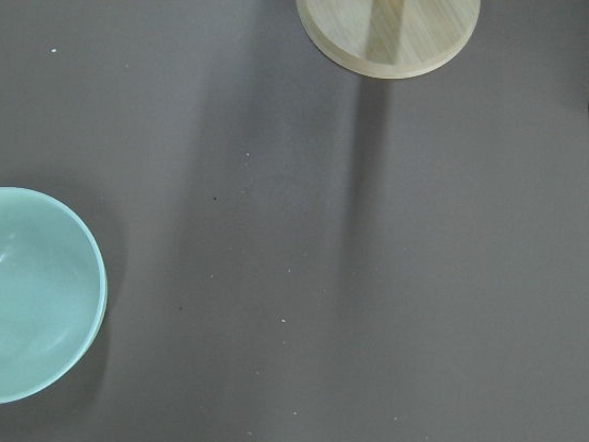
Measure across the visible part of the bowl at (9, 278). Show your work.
Actual size ≈ 13.5 cm
Opposite edges: (7, 188), (7, 401)
Apparent size = 401 - 188 = 213 px
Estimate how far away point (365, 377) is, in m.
0.35
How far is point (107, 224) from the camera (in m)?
0.37
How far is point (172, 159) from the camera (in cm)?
38.4
